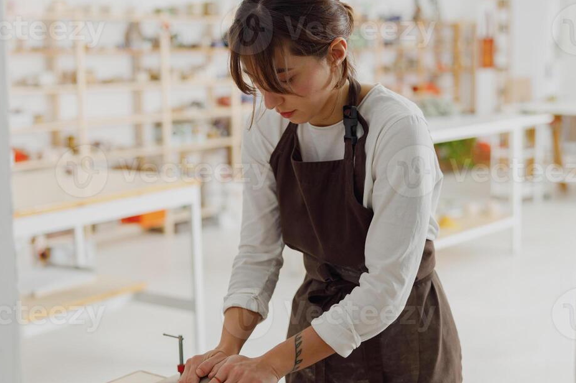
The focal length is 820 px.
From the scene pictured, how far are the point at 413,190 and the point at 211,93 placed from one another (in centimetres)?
614

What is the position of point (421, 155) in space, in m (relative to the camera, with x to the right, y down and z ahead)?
(0.24, -0.06, 1.44)

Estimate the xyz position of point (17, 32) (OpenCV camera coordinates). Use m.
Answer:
(-1.97, -1.16, 5.97)

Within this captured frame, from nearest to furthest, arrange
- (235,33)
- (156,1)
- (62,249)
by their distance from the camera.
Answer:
(235,33), (62,249), (156,1)

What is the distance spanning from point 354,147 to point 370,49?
787 centimetres

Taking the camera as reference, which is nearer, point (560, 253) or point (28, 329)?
point (28, 329)

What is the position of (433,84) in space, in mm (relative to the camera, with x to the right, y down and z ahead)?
(1799, -1326, 10065)

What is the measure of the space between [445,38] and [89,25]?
525cm

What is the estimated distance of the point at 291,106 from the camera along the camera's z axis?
1.48 metres

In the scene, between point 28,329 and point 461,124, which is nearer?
point 28,329

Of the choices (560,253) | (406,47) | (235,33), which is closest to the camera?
(235,33)

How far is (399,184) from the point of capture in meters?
1.42

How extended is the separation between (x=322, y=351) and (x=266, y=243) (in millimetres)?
313

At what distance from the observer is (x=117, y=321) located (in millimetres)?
4554

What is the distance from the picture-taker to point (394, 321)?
61.8 inches

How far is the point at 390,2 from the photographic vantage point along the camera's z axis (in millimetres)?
9644

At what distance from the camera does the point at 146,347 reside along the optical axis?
4.13 m

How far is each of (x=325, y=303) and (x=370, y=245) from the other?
0.92ft

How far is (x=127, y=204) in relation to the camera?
11.6ft

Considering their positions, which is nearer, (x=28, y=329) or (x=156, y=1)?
(x=28, y=329)

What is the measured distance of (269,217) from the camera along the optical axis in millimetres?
1693

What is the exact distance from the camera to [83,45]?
6.33 m

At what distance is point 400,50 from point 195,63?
9.90 ft
